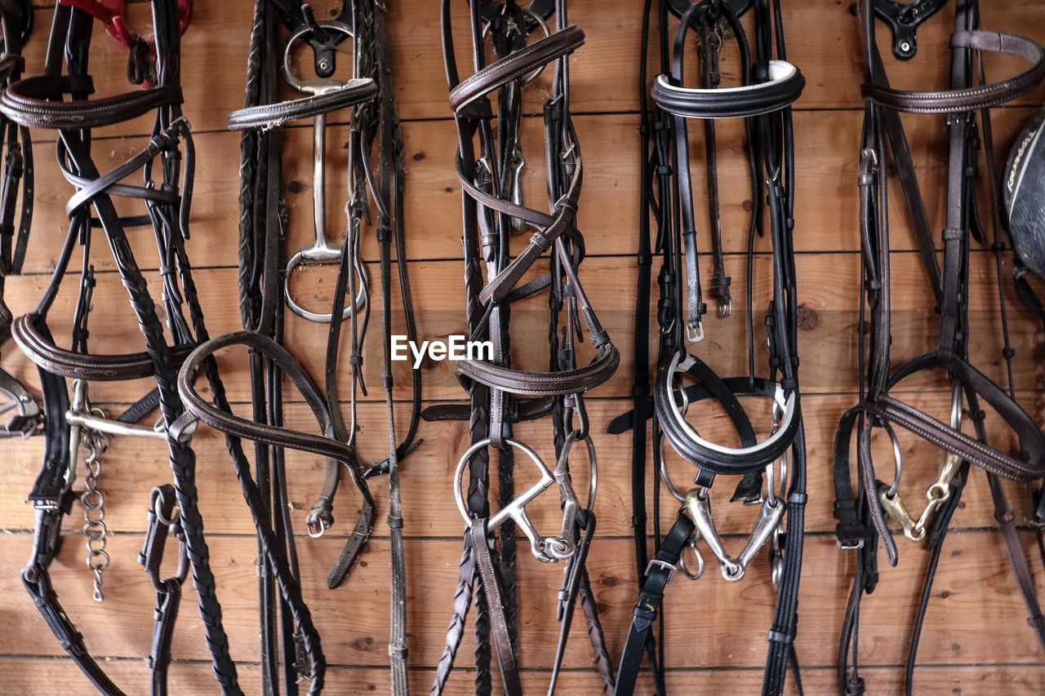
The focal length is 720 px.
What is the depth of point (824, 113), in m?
0.597
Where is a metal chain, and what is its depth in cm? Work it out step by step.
Position in the image: (94, 505)
Edge pixels: (92, 409), (96, 601)
Apparent span = √((96 - 92)² + (601 - 409)²) = 192 px
Real span ≈ 16.5 cm
Depth = focal length · real span / apparent span = 720 · 16.5 / 192 = 61.9 cm
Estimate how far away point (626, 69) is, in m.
0.596
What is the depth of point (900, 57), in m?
0.590
